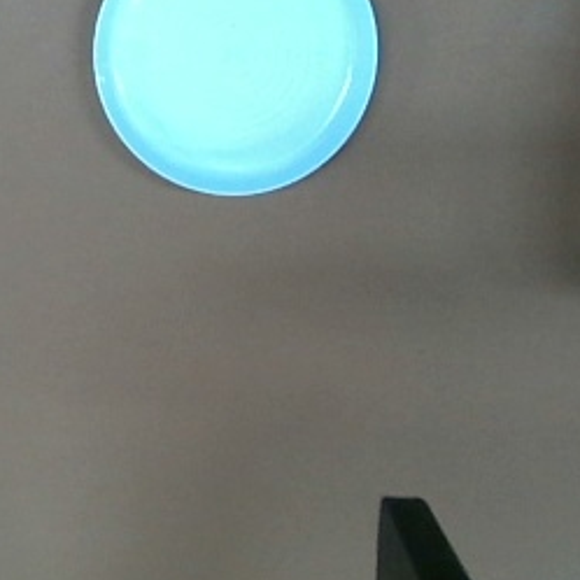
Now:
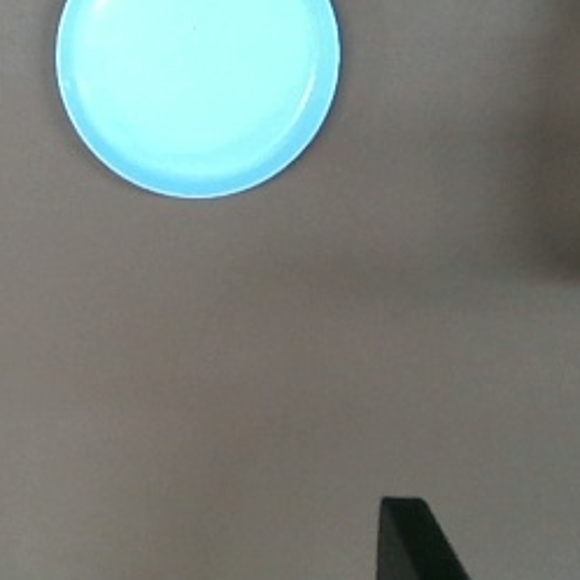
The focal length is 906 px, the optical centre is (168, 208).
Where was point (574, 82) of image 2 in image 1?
out of view
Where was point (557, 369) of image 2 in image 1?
[577, 379]
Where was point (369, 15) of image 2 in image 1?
[407, 19]
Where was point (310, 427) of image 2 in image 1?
[329, 428]
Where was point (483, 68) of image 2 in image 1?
[519, 77]
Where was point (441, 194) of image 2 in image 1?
[471, 201]
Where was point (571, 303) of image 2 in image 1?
out of view
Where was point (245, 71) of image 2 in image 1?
[282, 70]
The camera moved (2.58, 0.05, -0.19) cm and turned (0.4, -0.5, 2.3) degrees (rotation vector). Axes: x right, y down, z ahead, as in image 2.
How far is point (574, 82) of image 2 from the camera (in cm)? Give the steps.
Match in image 1: out of view, so can't triangulate
Depth by eye ≈ 61.5 cm
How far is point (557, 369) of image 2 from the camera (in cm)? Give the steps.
Match in image 1: (577, 379)
Lens distortion: small
With the camera's turn undone = (577, 379) rotated by (-0.4, 0.5, -2.3) degrees = (594, 369)
Parallax in x = 594 - 557 = 37 px
Pixels from centre = 594 - 168 = 426 px
Depth = (focal length × move right - pixels from centre × move ahead) / parallax = (906 × 2.58 - 426 × (-0.19)) / 37 = (2337.48 - (-80.94)) / 37 = 2418.42 / 37 = 65.4 cm
